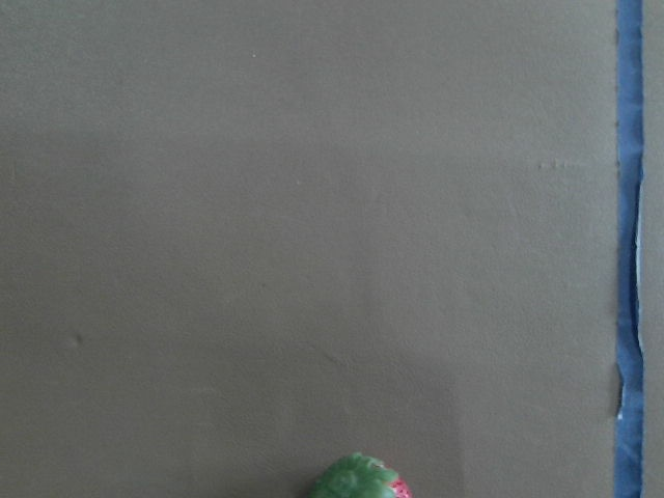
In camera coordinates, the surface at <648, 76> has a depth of 183 mm.
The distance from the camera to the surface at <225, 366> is 173 mm.
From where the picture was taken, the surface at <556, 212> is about 178 mm away.
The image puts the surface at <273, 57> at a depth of 188 mm.
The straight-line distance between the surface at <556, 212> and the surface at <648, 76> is 65 mm.
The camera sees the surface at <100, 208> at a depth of 182 mm.
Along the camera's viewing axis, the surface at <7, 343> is 176 mm out.
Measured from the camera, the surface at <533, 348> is 172 mm away.
